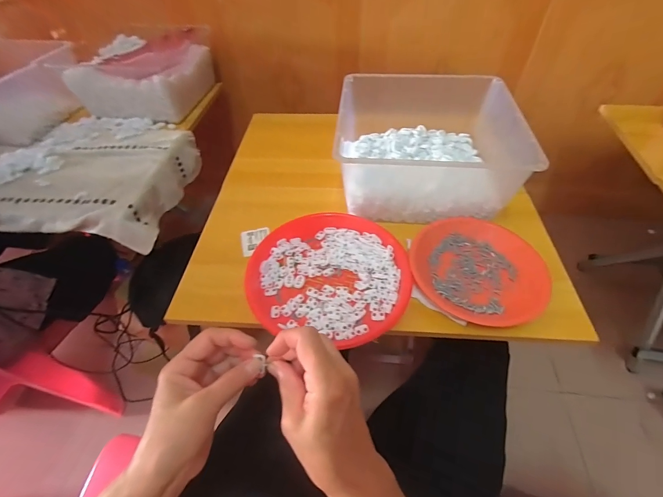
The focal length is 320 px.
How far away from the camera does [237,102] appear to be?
1.01 meters

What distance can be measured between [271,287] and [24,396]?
30.78 inches

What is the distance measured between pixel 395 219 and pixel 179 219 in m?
0.72

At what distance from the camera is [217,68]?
3.016 feet

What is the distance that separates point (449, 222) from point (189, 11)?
2.679ft

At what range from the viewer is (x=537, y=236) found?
549 millimetres

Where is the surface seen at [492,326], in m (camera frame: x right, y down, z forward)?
(0.219, 0.106, 0.440)

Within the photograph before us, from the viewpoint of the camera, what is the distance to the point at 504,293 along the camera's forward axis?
47.0cm

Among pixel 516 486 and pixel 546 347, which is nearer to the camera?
pixel 516 486

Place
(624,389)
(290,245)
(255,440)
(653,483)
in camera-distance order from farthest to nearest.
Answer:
1. (624,389)
2. (653,483)
3. (290,245)
4. (255,440)

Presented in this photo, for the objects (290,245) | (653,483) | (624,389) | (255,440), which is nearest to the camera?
(255,440)

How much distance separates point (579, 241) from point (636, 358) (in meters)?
0.36

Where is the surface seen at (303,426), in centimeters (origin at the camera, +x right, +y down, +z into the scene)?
(-2.1, 13.7, 24.9)

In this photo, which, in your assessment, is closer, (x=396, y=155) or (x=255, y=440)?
(x=255, y=440)

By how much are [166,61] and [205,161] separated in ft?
1.08

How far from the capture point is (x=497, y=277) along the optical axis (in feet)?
1.60

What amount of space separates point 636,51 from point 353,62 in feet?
2.33

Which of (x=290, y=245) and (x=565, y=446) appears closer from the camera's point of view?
(x=290, y=245)

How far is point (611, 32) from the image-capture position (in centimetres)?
79.5

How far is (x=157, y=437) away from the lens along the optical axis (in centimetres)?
24.4

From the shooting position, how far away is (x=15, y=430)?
74.3cm

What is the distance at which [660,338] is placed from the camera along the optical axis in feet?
2.69

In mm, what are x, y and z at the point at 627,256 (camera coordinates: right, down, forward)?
(815, 23, 891)
